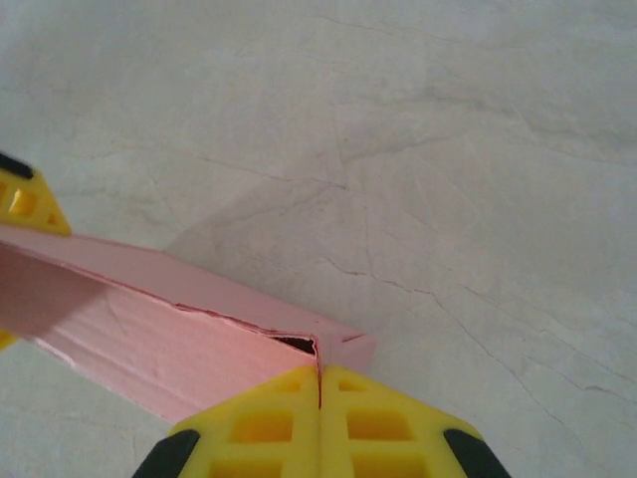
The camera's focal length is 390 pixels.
Between the point at [158, 131] and the point at [479, 236], the nearer to the camera turns out to be the point at [479, 236].
Of the point at [19, 437] and the point at [534, 285], the shallower in depth is the point at [534, 285].
Taking depth into account, the point at [534, 285] and the point at [479, 236] are four centimetres apart.
The scene depth at the point at [55, 53] is thirty-one centimetres.
The picture puts the point at [404, 263] at a depth of twenty-three centimetres.
Looking through the camera, the point at [570, 128] is about twenty-three centimetres away.
